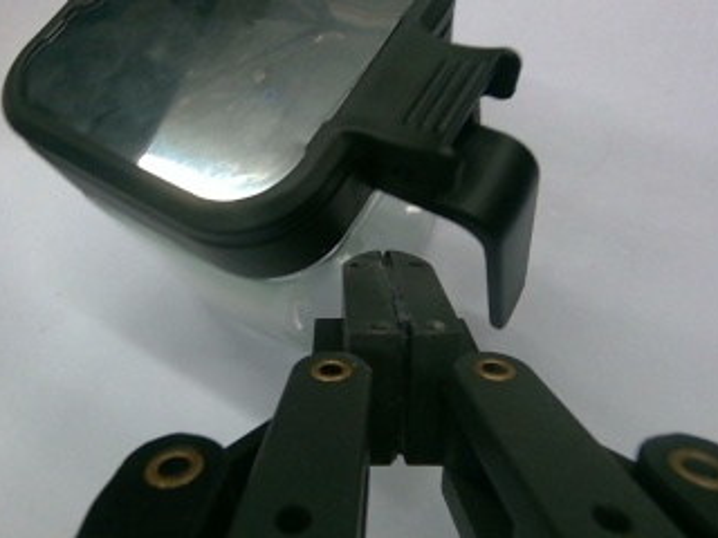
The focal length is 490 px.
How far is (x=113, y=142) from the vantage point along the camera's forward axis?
8.7 cm

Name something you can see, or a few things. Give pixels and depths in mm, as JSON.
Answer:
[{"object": "lidded container", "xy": [241, 144], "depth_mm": 82}]

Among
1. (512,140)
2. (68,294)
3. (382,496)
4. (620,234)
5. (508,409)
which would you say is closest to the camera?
(508,409)

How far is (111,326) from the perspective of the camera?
0.166m

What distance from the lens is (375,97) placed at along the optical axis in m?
0.082

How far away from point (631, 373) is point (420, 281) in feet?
0.258

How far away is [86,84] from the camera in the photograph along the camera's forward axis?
0.306ft

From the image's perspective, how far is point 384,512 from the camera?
0.128 meters

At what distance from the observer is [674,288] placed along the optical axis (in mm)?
143

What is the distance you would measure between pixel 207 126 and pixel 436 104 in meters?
0.040

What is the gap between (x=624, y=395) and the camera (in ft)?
0.437

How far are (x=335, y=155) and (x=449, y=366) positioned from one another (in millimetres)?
38

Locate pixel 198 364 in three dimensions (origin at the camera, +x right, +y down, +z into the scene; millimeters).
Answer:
(-52, 31, 155)

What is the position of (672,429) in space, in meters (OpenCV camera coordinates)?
(0.081, 0.042, 0.129)

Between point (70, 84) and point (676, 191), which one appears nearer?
point (70, 84)

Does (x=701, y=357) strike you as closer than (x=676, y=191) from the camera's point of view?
Yes

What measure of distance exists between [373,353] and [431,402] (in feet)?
0.040

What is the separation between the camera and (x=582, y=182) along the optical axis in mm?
162
